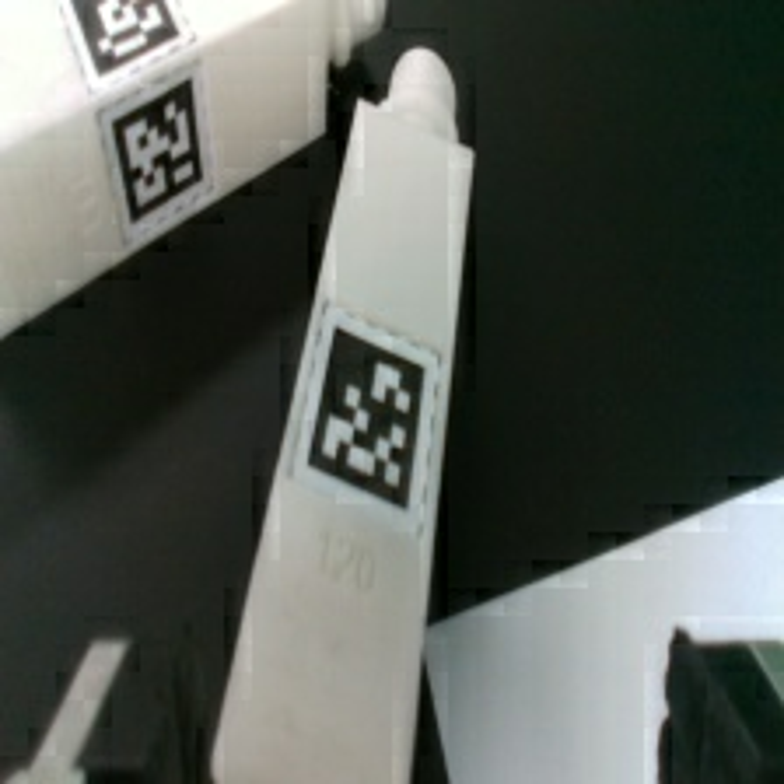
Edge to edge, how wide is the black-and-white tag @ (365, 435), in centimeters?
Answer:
Approx. 2.6 cm
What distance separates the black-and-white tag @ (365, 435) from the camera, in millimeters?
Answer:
Approx. 108 mm
